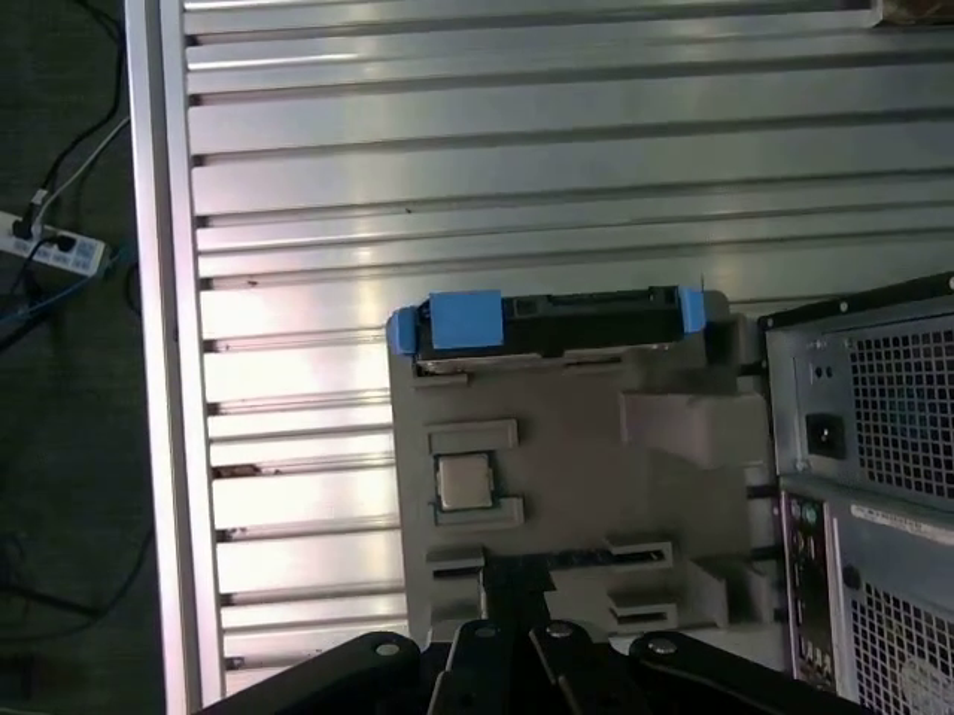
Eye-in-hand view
farther object (the disk seen at [543, 321] | the holder seen at [595, 490]) ... holder
est. distance the disk seen at [543, 321] to the holder seen at [595, 490] (centimetres) ... 18.0
object width the small square chip seen at [464, 478] (centimetres) ... 3.3
